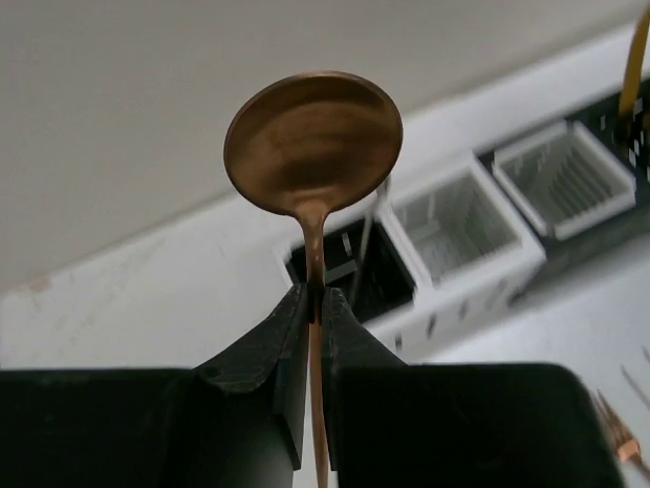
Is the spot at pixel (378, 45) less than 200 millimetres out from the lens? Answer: no
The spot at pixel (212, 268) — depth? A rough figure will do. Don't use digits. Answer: four hundred eighty-nine millimetres
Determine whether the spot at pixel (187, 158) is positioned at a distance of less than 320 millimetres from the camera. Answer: no
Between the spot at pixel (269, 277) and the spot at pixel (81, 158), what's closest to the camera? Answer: the spot at pixel (81, 158)
